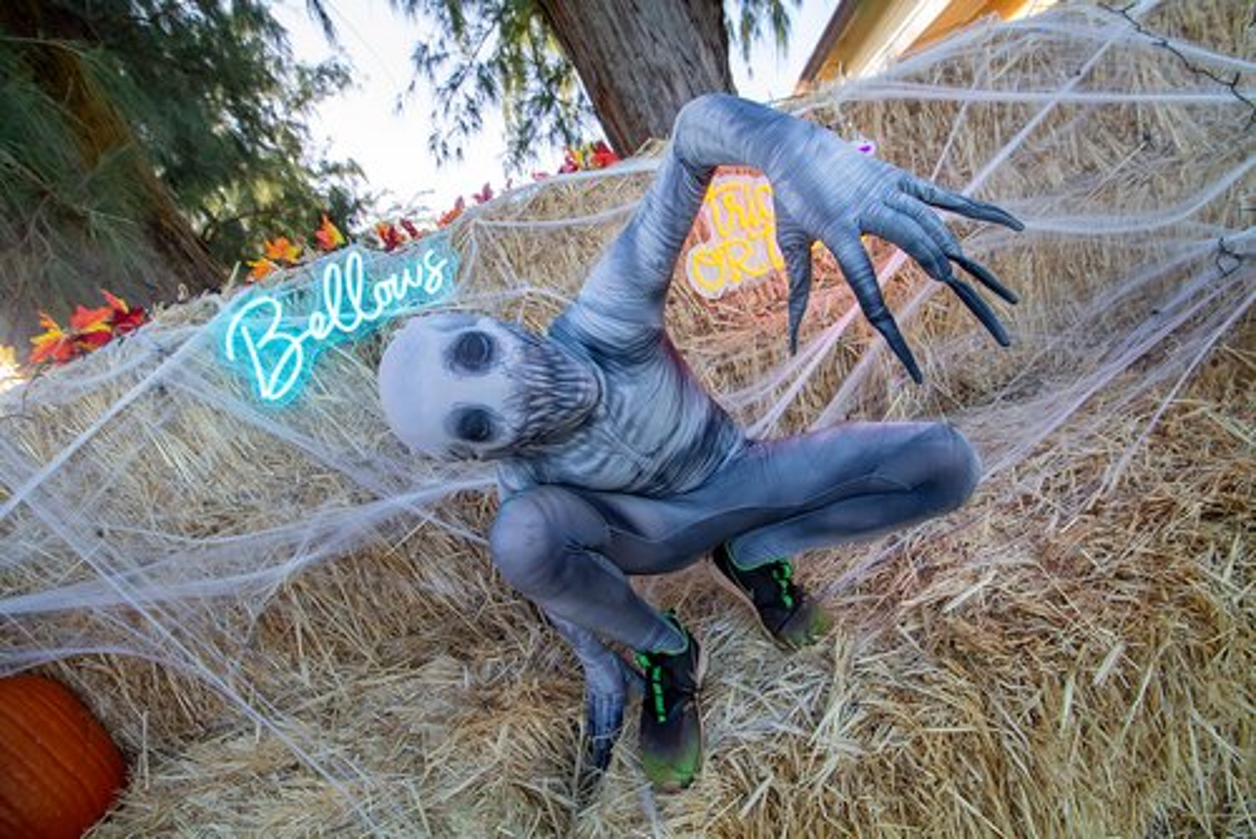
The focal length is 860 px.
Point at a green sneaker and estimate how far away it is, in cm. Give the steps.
Location: (671, 714)
Edge pixels: (669, 790), (674, 616)
Apparent size = sqrt((674 - 669)^2 + (790 - 616)^2) = 174 px
True size: about 22.8 cm
Distance = focal length * true size / apparent size = 860 * 22.8 / 174 = 112.7 cm
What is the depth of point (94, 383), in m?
1.664
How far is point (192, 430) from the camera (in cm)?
169.8
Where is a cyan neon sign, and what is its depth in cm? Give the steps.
Location: (332, 312)
Edge pixels: (232, 362), (450, 249)
Apparent size = sqrt((450 - 232)^2 + (362 - 249)^2) = 246 px
True size: about 48.7 cm
Distance = focal length * true size / apparent size = 860 * 48.7 / 246 = 170.3 cm
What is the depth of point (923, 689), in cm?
107.4
